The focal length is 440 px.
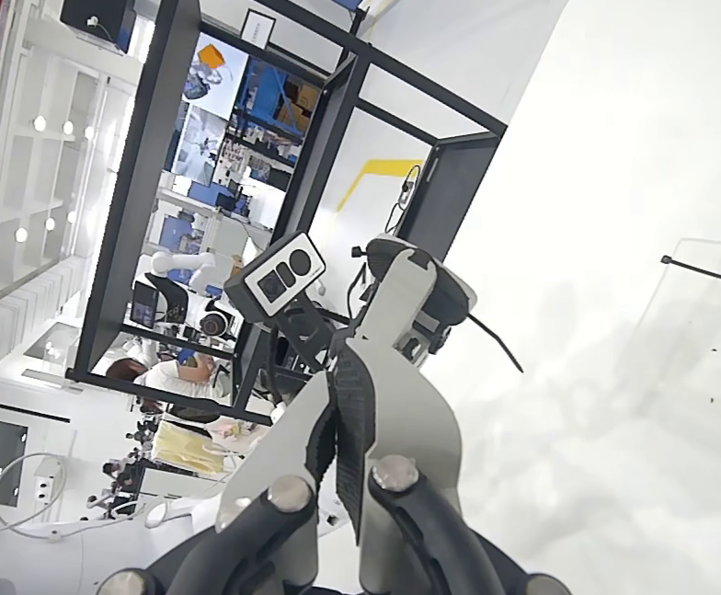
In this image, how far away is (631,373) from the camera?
31.6 cm

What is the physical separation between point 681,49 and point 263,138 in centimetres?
285.4

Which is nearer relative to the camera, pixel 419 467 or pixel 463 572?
pixel 463 572

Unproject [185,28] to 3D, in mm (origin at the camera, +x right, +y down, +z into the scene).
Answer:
(-305, -468, 780)

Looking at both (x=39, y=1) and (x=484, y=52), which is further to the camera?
(x=39, y=1)

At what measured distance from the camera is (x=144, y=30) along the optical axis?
2.966 meters

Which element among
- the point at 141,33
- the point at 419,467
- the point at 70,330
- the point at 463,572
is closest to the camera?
the point at 463,572

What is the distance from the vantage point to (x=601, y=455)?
314 millimetres

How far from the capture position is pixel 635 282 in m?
0.338

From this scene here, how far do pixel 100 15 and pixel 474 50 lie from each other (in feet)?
6.689

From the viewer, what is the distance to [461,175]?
1028 millimetres

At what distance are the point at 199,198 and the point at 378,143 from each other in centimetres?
124.1

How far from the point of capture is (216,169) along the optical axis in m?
2.979

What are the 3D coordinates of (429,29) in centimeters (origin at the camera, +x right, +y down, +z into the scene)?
(42.7, -169.1, 287.9)

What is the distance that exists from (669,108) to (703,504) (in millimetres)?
301

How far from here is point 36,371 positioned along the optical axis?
13.279 feet

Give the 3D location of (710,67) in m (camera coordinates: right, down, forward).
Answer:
(0.267, -0.176, 0.335)

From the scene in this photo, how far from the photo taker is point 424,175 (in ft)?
3.903

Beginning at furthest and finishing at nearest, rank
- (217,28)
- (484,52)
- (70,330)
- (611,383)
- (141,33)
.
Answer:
(70,330) → (141,33) → (484,52) → (217,28) → (611,383)

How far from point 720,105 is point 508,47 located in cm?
185.0

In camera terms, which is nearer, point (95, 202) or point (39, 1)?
point (39, 1)

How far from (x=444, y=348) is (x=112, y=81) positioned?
17.060ft

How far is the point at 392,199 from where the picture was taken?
233.0cm
